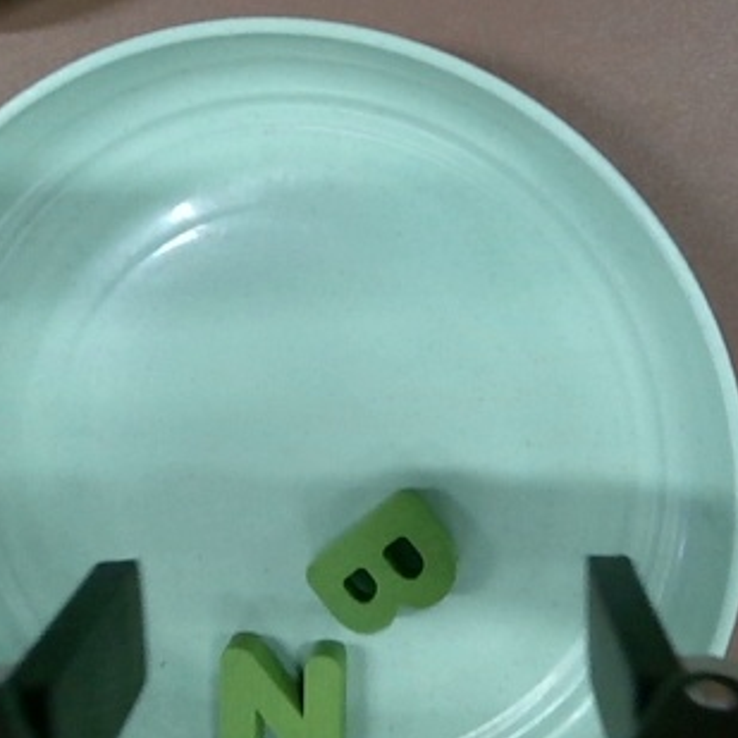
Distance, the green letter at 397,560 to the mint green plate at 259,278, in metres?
0.073m
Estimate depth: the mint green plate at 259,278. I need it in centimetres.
21.5cm
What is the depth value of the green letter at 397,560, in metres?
0.213m
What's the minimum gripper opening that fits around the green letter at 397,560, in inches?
0.9in
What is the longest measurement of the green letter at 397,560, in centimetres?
3.4cm
